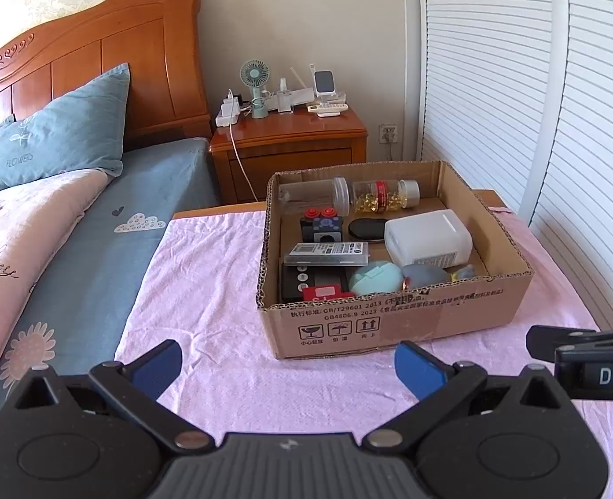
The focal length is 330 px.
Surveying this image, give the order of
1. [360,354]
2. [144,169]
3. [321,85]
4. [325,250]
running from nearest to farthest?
[360,354] < [325,250] < [144,169] < [321,85]

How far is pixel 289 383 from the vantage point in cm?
27.9

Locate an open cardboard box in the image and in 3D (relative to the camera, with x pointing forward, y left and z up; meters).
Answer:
(398, 322), at (0.269, -0.079, -0.062)

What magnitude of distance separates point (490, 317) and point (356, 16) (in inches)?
47.67

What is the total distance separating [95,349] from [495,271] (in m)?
0.55

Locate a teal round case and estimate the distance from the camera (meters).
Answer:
(374, 277), 0.319 meters

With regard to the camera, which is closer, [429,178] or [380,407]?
[380,407]

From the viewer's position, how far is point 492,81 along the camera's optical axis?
70.8cm

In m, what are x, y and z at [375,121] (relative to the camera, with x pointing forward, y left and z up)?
(1.308, -0.298, 0.545)

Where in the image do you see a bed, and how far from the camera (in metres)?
(50, 242), 0.574 metres

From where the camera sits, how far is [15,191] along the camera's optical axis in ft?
2.26

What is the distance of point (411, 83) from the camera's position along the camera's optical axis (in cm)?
118.7

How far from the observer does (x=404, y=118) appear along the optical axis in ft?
4.28

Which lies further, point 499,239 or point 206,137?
point 206,137

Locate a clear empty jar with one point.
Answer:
(314, 194)

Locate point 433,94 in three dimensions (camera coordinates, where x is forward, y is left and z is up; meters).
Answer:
(1.102, -0.493, 0.596)

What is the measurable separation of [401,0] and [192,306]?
1312mm

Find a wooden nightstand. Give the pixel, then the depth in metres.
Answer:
(292,145), 0.937 metres

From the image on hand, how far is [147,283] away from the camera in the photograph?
1.280 ft

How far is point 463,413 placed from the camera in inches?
2.93

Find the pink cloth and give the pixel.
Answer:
[204,277]

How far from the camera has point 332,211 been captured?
404 millimetres

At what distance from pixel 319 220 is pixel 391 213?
11.7 cm
